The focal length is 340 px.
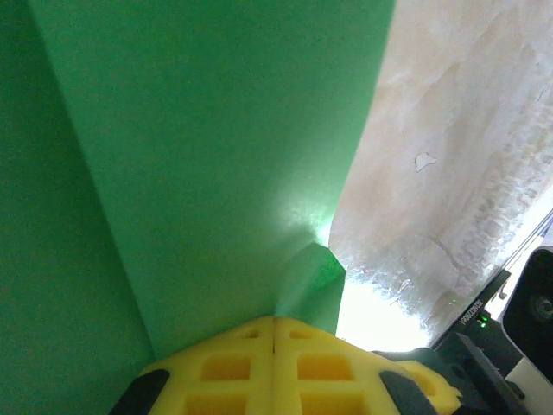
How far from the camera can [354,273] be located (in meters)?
0.117

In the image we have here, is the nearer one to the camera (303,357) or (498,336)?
(303,357)

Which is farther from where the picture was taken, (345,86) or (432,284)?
(432,284)

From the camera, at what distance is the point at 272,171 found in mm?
66

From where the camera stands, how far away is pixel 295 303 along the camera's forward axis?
0.094m

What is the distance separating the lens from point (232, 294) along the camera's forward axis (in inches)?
2.95

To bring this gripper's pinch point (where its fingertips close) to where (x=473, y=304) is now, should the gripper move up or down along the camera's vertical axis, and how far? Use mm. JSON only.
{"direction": "down", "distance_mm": 65}

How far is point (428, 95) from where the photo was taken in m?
0.096

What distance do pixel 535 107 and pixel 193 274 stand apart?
0.659ft

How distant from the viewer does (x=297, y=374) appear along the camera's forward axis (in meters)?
0.064

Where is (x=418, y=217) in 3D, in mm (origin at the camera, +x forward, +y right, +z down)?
(134, 58, 3)

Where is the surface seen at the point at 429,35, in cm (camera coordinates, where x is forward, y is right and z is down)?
(8.3, 3.9, -4.3)

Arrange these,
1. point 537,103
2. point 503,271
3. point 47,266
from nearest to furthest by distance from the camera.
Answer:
point 47,266 → point 537,103 → point 503,271

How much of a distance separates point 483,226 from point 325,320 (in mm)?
171

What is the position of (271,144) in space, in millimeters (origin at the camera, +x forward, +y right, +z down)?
(63, 0, -12)

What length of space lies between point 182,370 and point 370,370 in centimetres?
3.6

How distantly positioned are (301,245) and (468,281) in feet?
0.848

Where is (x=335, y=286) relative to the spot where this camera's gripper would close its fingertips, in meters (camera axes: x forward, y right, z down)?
(0.010, 0.019, -0.011)

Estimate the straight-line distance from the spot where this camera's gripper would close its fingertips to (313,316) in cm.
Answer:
1.5

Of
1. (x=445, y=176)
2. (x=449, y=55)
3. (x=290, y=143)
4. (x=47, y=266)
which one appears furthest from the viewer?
(x=445, y=176)

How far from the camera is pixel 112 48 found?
39mm

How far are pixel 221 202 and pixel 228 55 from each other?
2.4cm

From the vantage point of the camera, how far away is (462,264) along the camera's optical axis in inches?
9.13

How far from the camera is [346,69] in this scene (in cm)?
6.9

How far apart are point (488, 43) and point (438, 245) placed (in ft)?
0.317

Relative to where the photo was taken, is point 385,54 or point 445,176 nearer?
point 385,54

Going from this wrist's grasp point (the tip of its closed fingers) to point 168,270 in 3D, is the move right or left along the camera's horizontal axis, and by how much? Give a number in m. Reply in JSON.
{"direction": "left", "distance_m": 0.019}
